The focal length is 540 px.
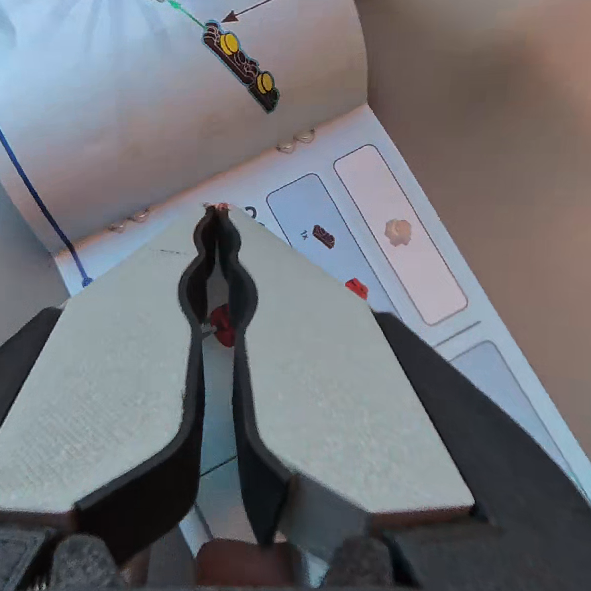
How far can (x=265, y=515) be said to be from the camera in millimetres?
78

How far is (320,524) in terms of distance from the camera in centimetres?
7.2

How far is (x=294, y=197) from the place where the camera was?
0.153 meters

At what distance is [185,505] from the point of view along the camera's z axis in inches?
2.98

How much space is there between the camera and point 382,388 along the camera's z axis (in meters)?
0.085

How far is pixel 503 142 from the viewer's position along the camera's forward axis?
6.68 inches

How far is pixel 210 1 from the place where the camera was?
13.8 cm
